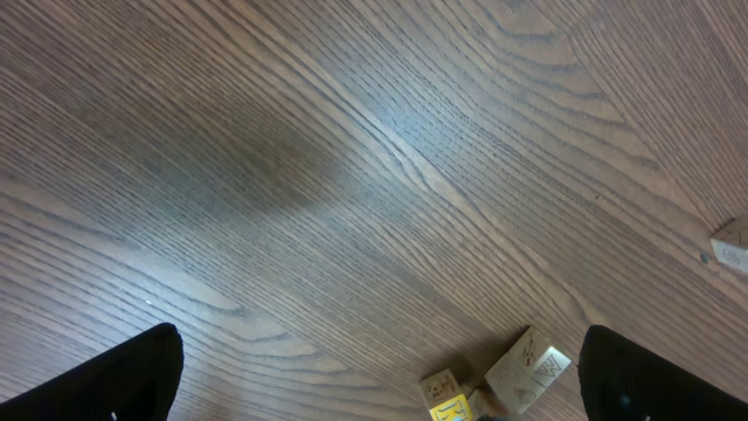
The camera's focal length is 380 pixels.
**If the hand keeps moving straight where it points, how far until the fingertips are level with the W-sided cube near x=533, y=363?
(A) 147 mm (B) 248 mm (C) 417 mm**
(A) 147 mm

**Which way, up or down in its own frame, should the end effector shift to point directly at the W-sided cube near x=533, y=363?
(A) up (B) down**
(B) down

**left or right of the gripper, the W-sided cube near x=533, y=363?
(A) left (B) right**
(B) right

